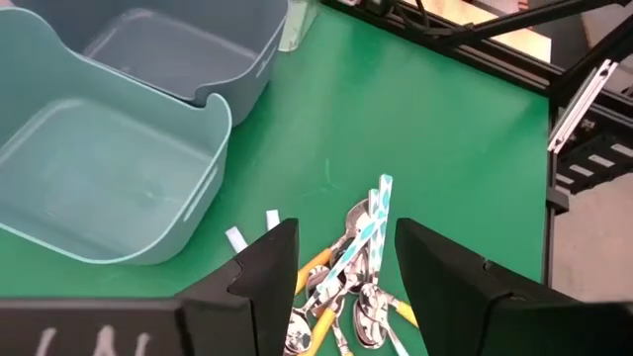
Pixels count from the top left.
Looking at the surface at <439, 267> and the surface at <308, 315>, what sits nearer the lens is the surface at <439, 267>.
Ranking the surface at <146, 147> and the surface at <149, 251> by depth, the farther comes out as the surface at <146, 147>.
The spoons at <348, 259> lies at roughly 0.362 meters from the camera.
From where the picture was taken, the surface at <244, 337> is about 0.055 meters away.
The surface at <563, 42> and the surface at <149, 251> are 0.793 meters apart.
Going straight from the surface at <308, 315> to the spoons at <348, 259> covers 0.076 meters.
